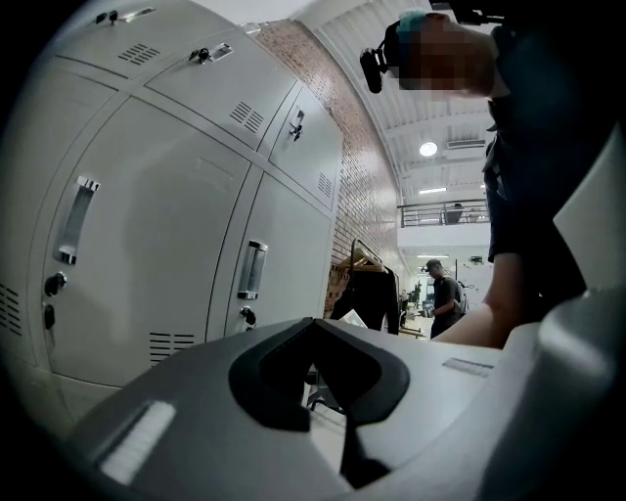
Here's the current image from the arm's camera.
If you stretched a string from pixel (421, 181) straight to pixel (403, 164), how long would it be (feet)? Format: JSON
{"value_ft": 3.2}
Determine the distance from pixel (359, 232) to pixel (218, 140). [feet] Format: JSON
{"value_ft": 5.8}
Between pixel (204, 163) and pixel (421, 181), how much farther out is the latter (feet)? Format: JSON
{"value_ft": 13.6}
Seen from the camera, which is farther off, pixel (218, 140) or pixel (285, 174)? Format: JSON
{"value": "pixel (285, 174)"}
What's the z-distance of pixel (359, 232) from the camera (feet)? Format: JSON
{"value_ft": 5.9}
Using depth, how far is pixel (204, 163) from pixel (428, 228) (feet)? Format: JSON
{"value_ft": 16.7}
Estimate the camera's range to pixel (403, 164). [feet] Format: JSON
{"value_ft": 13.4}
depth of pixel (428, 228)
[feet] Format: JSON
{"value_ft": 12.2}
